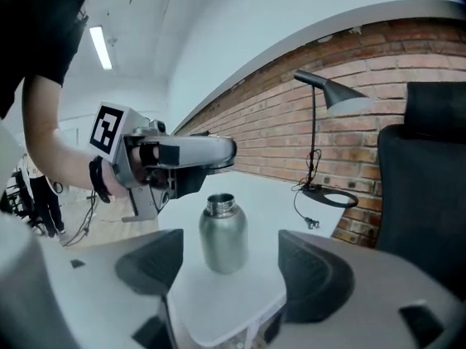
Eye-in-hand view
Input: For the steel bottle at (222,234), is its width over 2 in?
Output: Yes.
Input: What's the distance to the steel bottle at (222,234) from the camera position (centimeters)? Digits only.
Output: 15.0
